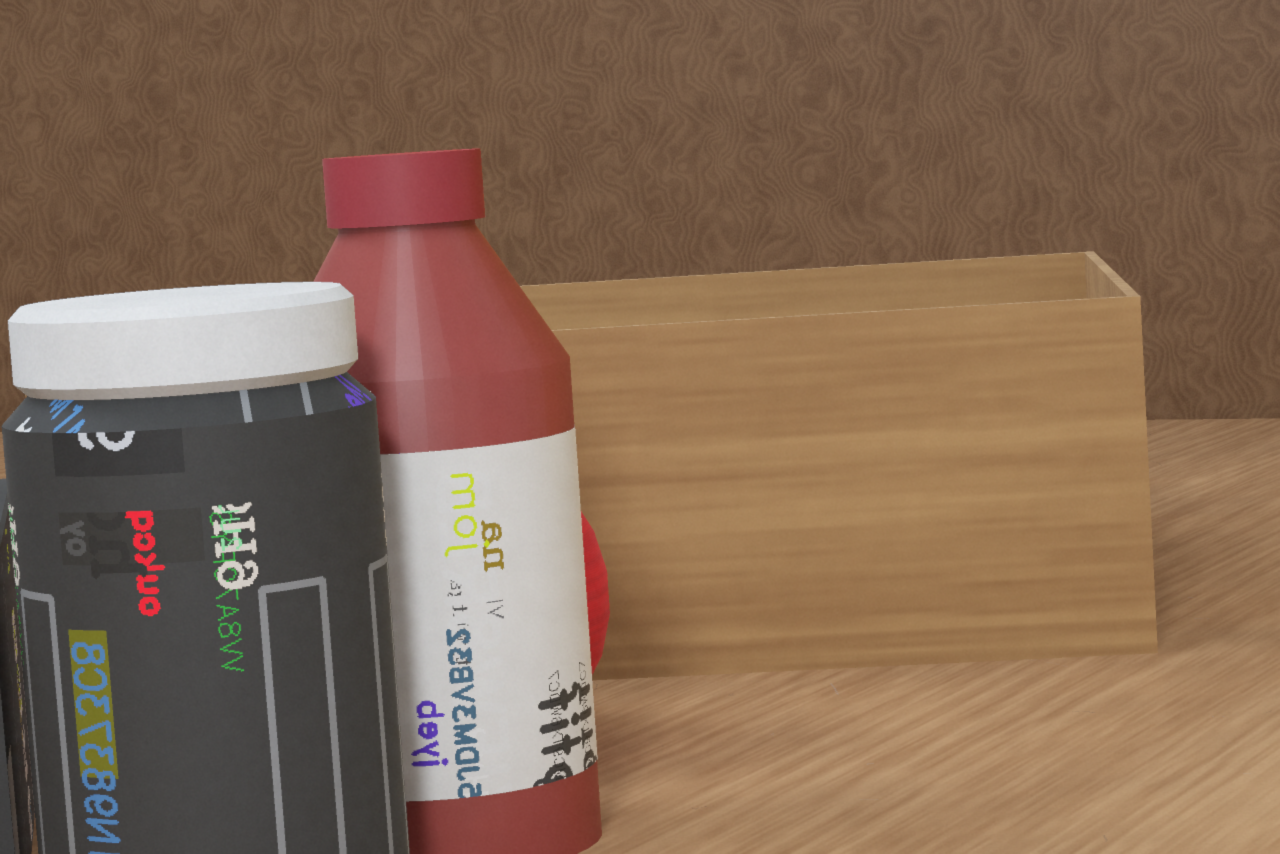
Taking depth into account, the bottle at (471, 512) and the spot at pixel (295, 37) are 35.4in apart.
Taking depth into account, the jar at (203, 575) and the spot at pixel (139, 768) are 1.4in apart.
Taking depth into account, the spot at pixel (1150, 271) and the spot at pixel (277, 598) are 31.3in apart.
Taking depth into account, the spot at pixel (201, 357) and the spot at pixel (756, 170) are 33.1in apart.
